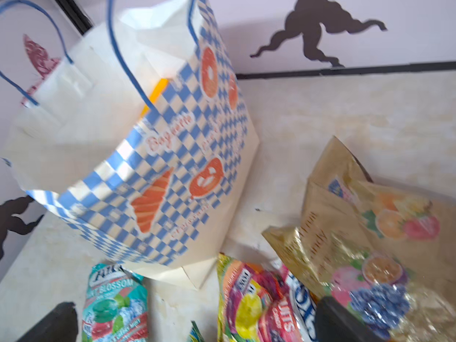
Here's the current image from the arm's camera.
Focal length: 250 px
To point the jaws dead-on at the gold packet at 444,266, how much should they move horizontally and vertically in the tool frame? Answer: The alignment correction needed for the gold packet at 444,266 in the gripper's frame is 23.5 cm to the right and 9.2 cm down.
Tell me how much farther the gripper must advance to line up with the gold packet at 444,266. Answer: 10.5 cm.
